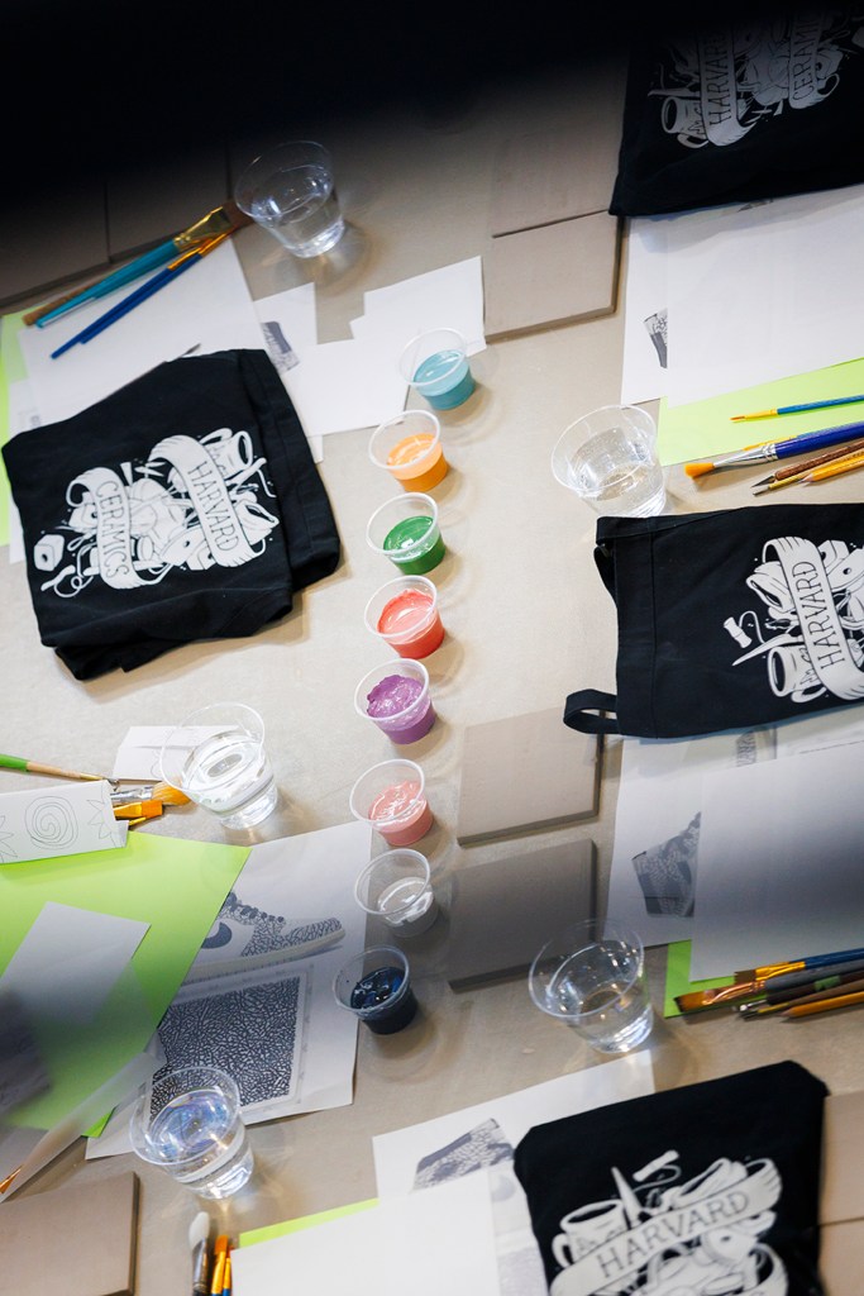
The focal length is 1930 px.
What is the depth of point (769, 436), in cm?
173.9
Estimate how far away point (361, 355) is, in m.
2.040
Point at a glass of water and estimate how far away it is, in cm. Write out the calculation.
Position in the image: (195, 1130)
Edge pixels: (157, 1072), (235, 1191)
Size in the image = √((235 - 157)² + (1191 - 1072)²) = 142 px
Physical size ≈ 11.0 cm
Depth = focal length · physical size / size in the image = 1930 · 11.0 / 142 = 149.5 cm
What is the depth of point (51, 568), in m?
1.956
